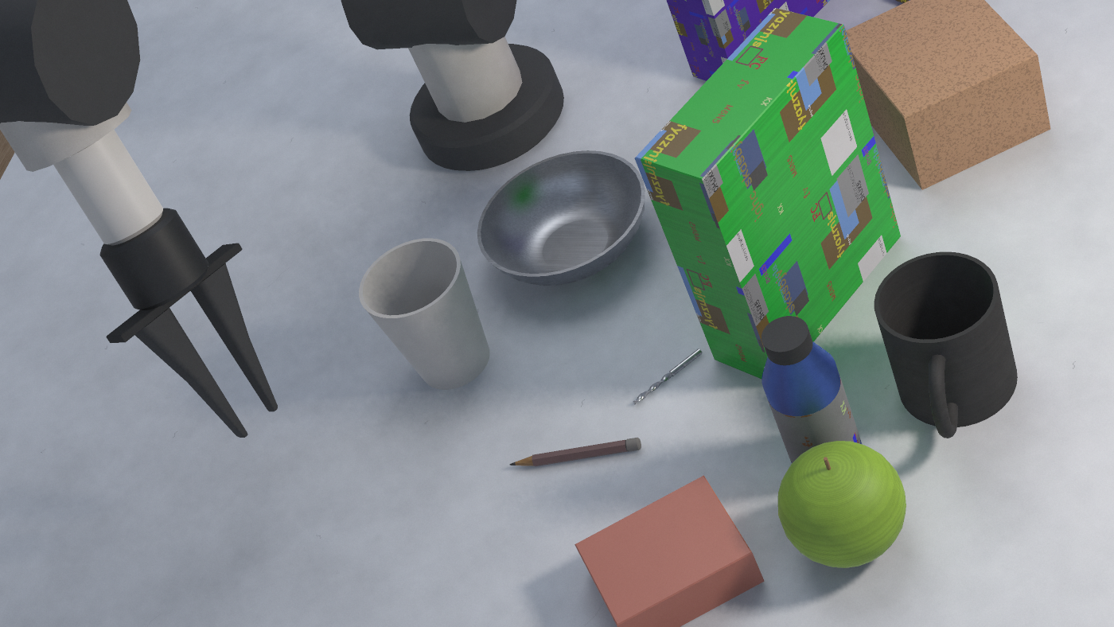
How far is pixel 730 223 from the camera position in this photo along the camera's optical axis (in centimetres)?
115.7

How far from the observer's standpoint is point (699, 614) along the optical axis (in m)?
1.145

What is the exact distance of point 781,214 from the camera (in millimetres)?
1196

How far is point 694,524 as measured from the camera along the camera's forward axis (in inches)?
45.51

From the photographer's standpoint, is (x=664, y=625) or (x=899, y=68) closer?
(x=664, y=625)

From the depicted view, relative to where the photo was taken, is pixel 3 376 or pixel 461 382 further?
pixel 3 376

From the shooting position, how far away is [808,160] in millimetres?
1199

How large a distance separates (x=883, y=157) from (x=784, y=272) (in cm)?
21.1

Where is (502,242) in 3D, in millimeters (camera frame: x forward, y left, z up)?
(1429, 44, 57)

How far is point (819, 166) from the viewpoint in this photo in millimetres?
1211

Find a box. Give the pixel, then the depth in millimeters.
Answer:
(948, 85), 1302 millimeters

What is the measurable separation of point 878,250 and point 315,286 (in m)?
0.483

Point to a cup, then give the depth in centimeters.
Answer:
[436, 328], 130.6 centimeters

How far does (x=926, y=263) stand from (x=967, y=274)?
28 millimetres

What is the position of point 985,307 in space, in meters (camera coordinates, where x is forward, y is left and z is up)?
(1.190, -0.287, 0.004)

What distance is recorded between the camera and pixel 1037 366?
1196 mm

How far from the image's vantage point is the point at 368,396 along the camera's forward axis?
138.8 centimetres

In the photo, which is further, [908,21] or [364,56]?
[364,56]

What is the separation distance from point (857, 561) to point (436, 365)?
0.381 metres
